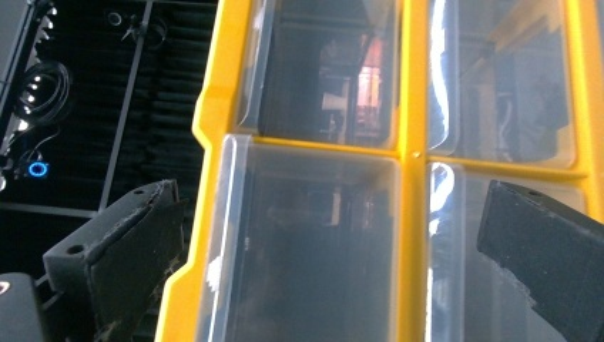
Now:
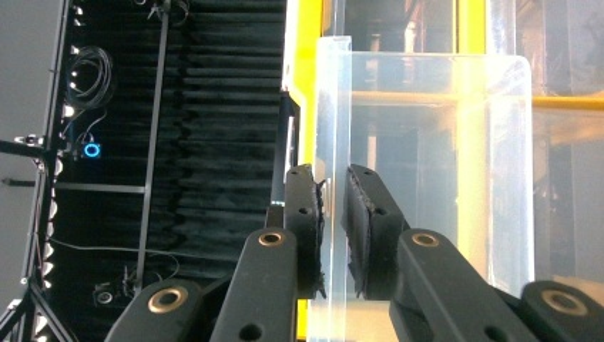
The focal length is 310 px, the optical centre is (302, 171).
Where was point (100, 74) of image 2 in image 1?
[57, 90]
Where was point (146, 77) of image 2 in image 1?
[112, 97]
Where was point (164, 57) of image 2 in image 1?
[135, 78]
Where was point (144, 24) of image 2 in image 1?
[117, 45]
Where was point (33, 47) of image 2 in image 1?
out of view
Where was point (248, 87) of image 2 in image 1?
hidden
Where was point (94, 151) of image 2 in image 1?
[41, 171]
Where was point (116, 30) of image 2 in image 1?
[86, 47]
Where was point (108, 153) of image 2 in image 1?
[61, 172]
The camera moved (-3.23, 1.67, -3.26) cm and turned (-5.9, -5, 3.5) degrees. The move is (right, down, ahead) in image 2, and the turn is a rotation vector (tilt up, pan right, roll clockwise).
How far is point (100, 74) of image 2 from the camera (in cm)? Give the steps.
Same point in image 1: (57, 90)
Lens distortion: small
Corrected for the turn = (57, 90) rotated by (5.9, 5, -3.5) degrees = (87, 75)
Parallax in x = 87 − 100 = -13 px
Pixels from centre = 87 − 302 = -215 px
Depth = (focal length × move right − pixels from centre × move ahead) / parallax = (310 × (-3.23) − (-215) × (-3.26)) / (-13) = (-1001.3 − 700.9) / (-13) = -1702.2 / (-13) = 130.9 cm
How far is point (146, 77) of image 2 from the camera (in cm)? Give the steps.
Same point in image 1: (112, 97)
Lens distortion: small
Corrected for the turn = (112, 97) rotated by (5.9, 5, -3.5) degrees = (138, 78)
Parallax in x = 138 − 146 = -8 px, too small to triangulate
Estimated depth ≈ 216.1 cm
